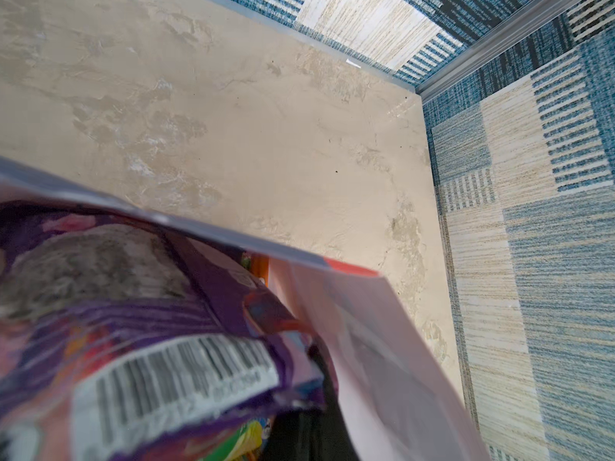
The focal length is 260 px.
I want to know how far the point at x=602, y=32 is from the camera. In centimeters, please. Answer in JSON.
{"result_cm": 37.6}

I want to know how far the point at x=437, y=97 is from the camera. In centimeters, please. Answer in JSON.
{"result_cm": 60.4}

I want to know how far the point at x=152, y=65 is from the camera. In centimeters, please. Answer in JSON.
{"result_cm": 30.1}

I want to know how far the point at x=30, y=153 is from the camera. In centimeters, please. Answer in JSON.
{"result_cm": 23.5}

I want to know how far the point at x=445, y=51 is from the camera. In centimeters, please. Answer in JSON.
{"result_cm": 52.2}

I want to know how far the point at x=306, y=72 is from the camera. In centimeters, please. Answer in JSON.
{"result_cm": 42.3}

